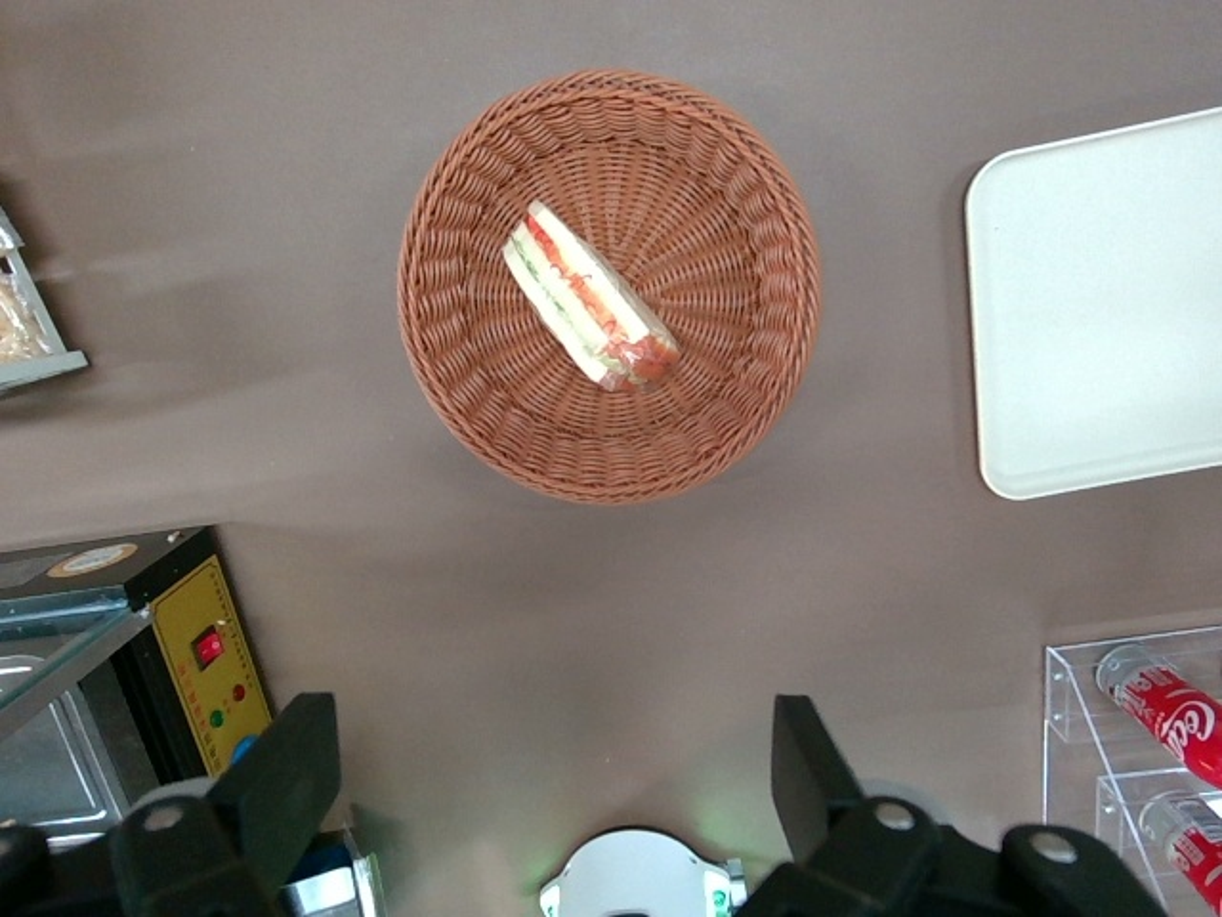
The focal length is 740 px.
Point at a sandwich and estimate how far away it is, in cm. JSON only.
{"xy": [589, 302], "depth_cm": 46.7}
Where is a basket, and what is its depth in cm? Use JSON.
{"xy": [707, 211], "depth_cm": 53.2}
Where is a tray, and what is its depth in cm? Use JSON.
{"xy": [1108, 308], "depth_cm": 55.7}
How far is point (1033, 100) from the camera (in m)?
0.518
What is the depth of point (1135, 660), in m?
0.630
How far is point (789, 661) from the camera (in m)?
0.656
